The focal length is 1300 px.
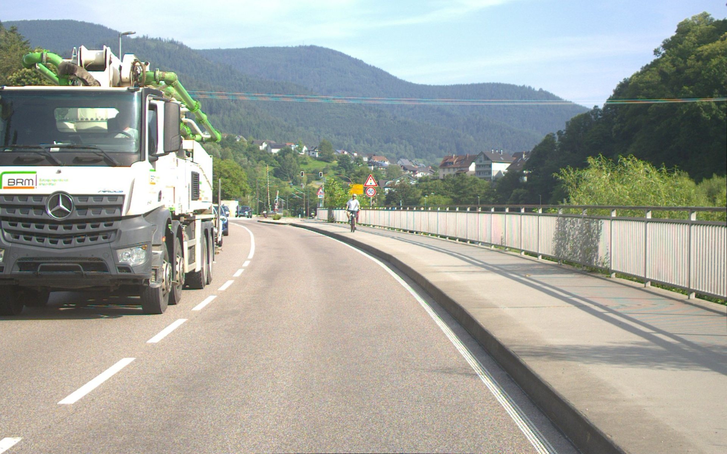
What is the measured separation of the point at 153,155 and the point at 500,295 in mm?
5272

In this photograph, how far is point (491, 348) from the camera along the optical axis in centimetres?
1364

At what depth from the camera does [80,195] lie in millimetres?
17531

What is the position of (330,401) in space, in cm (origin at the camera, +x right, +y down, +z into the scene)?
(-24, 138, 1008)

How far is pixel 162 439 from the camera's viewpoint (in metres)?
8.48

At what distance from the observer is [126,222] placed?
57.5ft

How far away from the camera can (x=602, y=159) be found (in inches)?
913

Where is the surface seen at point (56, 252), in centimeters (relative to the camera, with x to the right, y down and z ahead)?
(-404, 39, 1722)

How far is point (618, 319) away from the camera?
14.8 m

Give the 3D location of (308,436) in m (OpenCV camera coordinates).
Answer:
(-0.35, 1.40, 8.55)

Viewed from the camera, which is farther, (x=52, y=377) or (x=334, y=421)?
(x=52, y=377)

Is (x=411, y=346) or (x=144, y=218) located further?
(x=144, y=218)

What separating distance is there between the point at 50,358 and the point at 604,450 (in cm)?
728

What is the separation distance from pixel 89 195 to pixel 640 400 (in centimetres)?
1045

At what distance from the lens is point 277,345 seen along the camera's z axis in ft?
46.5

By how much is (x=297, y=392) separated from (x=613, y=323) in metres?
4.87

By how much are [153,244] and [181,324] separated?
138cm

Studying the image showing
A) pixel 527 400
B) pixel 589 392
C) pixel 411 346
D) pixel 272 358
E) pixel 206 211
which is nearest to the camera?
pixel 589 392

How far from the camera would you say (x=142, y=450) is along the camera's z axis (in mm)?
8154

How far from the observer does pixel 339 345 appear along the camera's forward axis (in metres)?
14.0

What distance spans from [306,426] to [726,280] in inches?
330

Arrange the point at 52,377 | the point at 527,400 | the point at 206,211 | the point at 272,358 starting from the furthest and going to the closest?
the point at 206,211, the point at 272,358, the point at 52,377, the point at 527,400

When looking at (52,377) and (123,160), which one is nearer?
(52,377)
